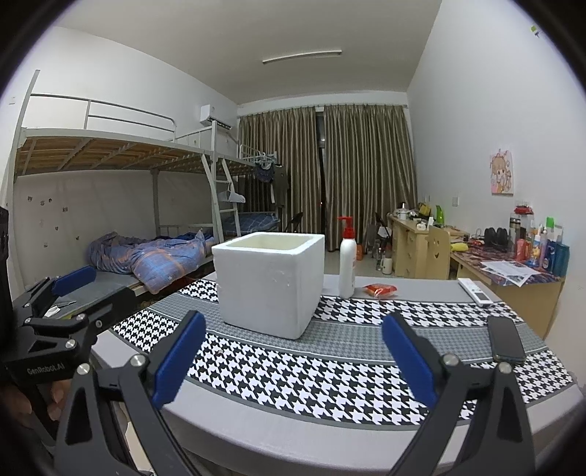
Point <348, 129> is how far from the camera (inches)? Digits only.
139.1
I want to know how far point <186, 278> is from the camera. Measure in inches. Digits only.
79.0
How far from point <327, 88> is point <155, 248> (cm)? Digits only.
391.9
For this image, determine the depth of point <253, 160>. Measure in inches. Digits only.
130.8
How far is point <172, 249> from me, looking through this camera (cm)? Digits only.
156.5
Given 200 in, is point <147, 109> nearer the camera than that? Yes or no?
yes
